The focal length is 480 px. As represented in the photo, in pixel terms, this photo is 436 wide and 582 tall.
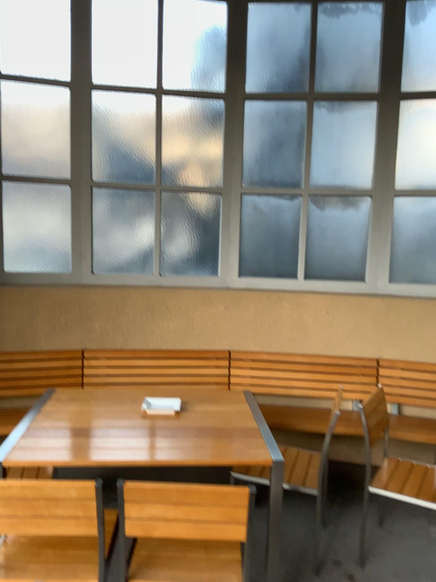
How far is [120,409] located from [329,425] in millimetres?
1048

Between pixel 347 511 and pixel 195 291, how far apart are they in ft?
5.89

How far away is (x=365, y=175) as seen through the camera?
3650mm

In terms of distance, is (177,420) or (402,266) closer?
(177,420)

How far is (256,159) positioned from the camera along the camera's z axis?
3.72 m

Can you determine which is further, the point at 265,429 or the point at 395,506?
the point at 395,506

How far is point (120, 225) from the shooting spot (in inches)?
145

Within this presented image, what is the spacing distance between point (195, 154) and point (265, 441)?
2319 mm

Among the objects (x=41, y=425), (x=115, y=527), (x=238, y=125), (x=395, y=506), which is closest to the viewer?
(x=115, y=527)

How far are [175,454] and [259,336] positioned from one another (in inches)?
69.7

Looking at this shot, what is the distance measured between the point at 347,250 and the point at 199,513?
256 centimetres

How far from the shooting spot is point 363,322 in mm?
3590

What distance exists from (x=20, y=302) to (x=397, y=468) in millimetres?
2655

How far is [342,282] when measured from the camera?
3703 millimetres

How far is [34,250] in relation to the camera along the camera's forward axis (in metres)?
3.57

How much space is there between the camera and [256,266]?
3.79m

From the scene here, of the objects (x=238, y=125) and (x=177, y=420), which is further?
(x=238, y=125)

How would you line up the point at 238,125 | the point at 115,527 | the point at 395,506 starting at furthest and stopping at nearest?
the point at 238,125
the point at 395,506
the point at 115,527

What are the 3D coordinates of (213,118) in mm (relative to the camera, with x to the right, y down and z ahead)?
(-28, -1261, 3648)

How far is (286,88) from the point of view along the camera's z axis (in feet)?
11.9

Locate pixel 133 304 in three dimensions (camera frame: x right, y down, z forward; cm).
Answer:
(-62, 15, 361)

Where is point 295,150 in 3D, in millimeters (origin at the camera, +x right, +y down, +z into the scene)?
(598, -1029, 3680)

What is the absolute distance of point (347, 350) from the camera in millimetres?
3598
